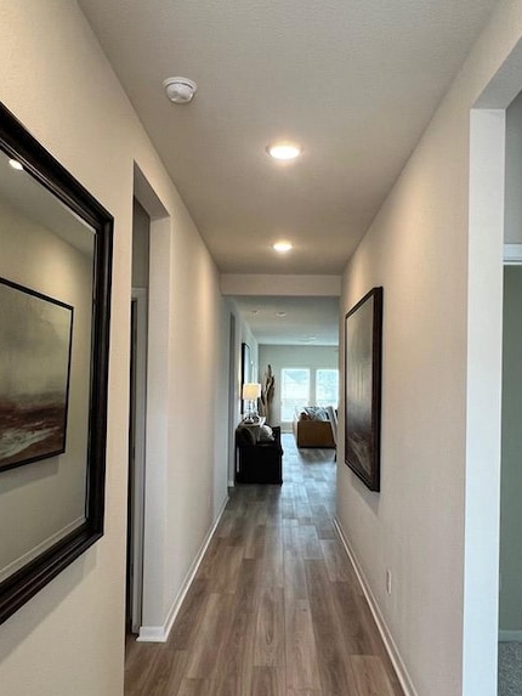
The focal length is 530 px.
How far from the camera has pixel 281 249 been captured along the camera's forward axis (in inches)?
179

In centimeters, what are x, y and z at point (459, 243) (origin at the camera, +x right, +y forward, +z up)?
(69, 187, 36)

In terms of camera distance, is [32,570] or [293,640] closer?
[32,570]

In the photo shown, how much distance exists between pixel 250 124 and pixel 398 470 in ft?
5.93

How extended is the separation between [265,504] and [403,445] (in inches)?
155

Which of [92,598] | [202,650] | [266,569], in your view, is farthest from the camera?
[266,569]

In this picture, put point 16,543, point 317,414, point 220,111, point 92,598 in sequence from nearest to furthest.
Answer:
point 16,543, point 92,598, point 220,111, point 317,414

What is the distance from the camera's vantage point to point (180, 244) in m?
3.28

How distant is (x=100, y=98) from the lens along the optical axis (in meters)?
1.81

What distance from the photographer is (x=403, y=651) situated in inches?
97.7

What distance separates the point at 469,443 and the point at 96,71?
1.70 meters

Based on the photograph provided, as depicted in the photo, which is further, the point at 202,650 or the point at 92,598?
the point at 202,650

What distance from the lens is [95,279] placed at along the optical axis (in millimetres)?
1662

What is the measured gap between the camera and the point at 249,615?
319 cm

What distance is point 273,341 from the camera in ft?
45.6

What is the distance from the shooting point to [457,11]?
1.61 metres

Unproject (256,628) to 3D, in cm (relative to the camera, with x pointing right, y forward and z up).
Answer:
(-2, 301, -164)

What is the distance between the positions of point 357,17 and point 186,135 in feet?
3.33

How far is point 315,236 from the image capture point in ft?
13.5

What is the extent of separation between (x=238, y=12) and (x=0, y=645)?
1782mm

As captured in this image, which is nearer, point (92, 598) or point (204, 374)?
point (92, 598)

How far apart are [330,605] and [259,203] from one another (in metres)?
2.61

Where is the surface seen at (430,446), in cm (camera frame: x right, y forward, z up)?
(70, 215, -41)
